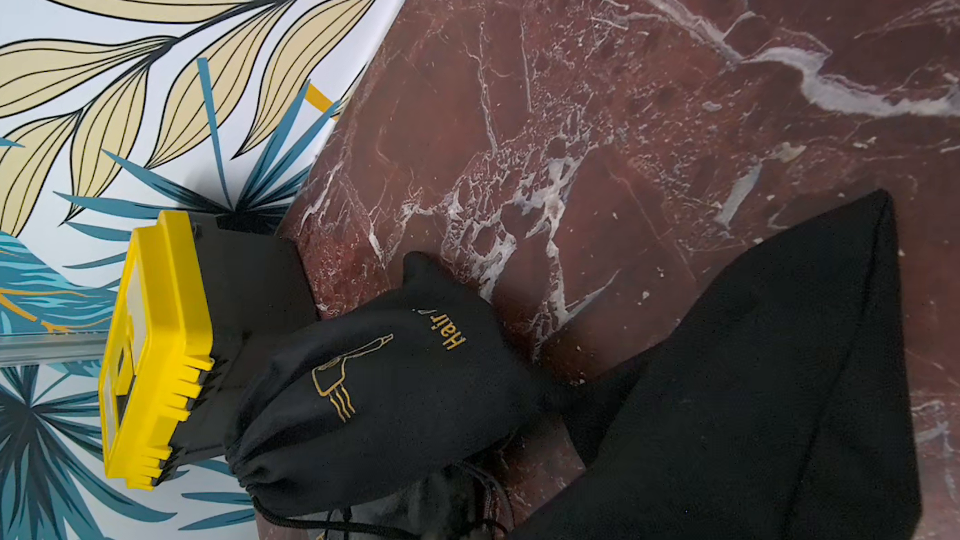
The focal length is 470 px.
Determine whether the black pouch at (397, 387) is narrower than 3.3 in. Nope.
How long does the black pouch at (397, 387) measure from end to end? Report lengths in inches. Around 7.8 in, longest side.
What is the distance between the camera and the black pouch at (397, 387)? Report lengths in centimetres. About 29.1 cm from the camera.
